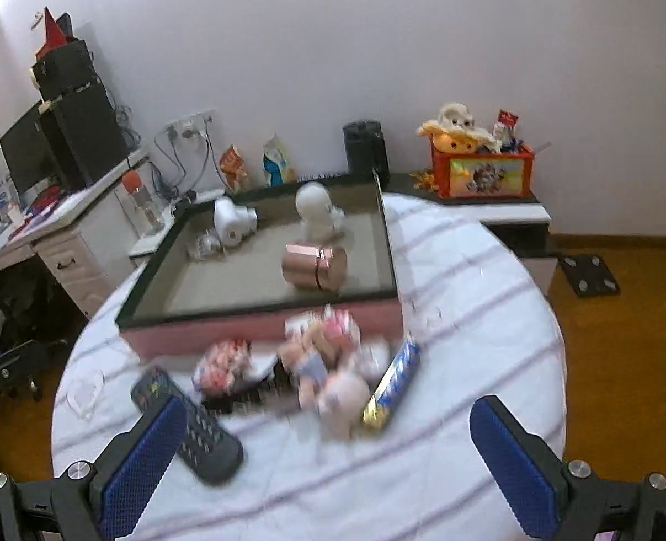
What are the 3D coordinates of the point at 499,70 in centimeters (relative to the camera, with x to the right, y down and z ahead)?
(58.1, -71.7, 94.6)

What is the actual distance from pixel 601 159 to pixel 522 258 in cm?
70.5

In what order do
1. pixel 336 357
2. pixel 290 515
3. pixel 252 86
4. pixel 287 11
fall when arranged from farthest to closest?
pixel 252 86 > pixel 287 11 > pixel 336 357 > pixel 290 515

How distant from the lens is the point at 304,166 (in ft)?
4.19

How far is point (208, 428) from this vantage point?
0.754ft

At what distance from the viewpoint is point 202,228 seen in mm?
479

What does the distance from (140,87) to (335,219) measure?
123.2cm

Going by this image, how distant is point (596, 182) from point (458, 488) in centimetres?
152.8

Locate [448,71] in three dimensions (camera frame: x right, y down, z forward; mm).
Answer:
(399, -695, 987)

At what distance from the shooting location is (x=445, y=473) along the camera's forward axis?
0.19 m

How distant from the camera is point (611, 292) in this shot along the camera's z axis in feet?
3.55

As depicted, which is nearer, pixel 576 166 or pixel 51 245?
pixel 51 245

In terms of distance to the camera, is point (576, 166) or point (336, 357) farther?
point (576, 166)

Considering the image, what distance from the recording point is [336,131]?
117.8cm

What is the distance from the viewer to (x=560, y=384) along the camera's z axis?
0.727 feet

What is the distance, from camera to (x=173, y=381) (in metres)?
0.29

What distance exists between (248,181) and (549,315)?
1197mm
